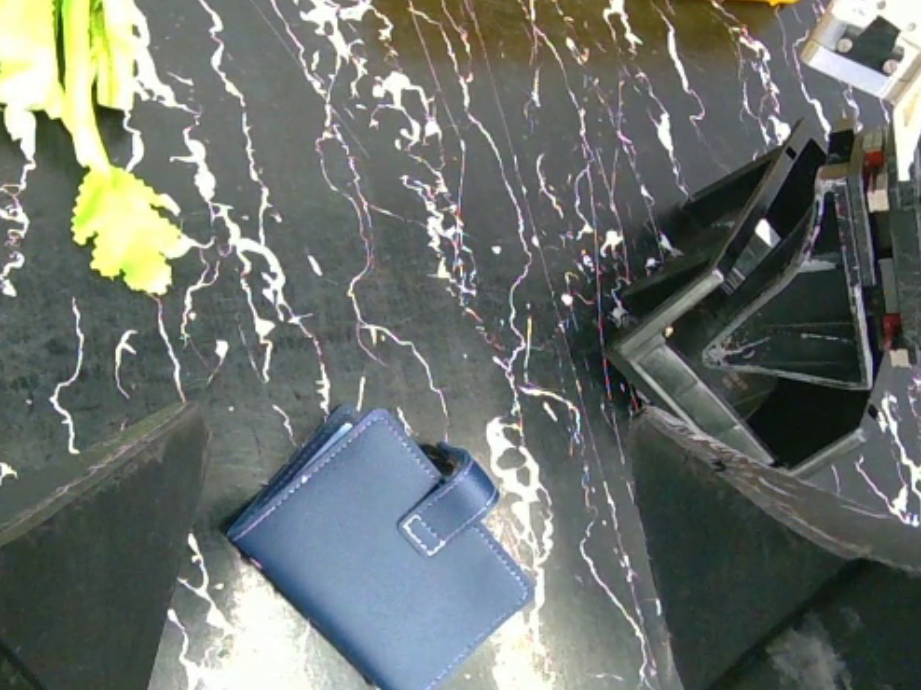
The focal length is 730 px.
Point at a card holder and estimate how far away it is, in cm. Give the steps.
Pixel: (368, 536)
Edges: (314, 623), (475, 463)
Apparent size = √((475 - 314)² + (623 - 463)²) = 227 px
Actual size ≈ 9.0 cm
Distance = focal length · actual size / apparent size = 730 · 9.0 / 227 = 28.9 cm
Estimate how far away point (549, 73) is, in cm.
44.0
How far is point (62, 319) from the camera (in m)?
0.285
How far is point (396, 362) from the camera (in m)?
0.344
